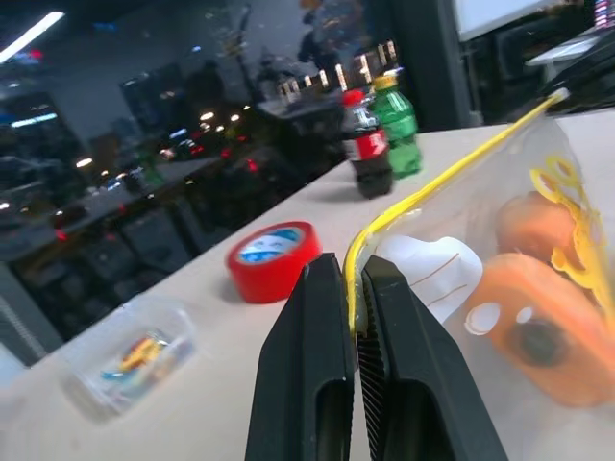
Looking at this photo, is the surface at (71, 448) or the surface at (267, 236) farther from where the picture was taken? The surface at (267, 236)
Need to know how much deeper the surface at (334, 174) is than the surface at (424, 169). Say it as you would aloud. One hundred fifty-eight millimetres
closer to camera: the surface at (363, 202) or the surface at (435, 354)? The surface at (435, 354)
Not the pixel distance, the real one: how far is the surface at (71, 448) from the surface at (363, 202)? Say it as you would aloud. Four hundred thirty-seven millimetres
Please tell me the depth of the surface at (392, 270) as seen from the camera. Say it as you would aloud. Eighty-two millimetres
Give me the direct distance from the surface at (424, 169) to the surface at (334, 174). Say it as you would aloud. Two hundred five millimetres
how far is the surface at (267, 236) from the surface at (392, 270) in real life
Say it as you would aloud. Three hundred eighty-five millimetres
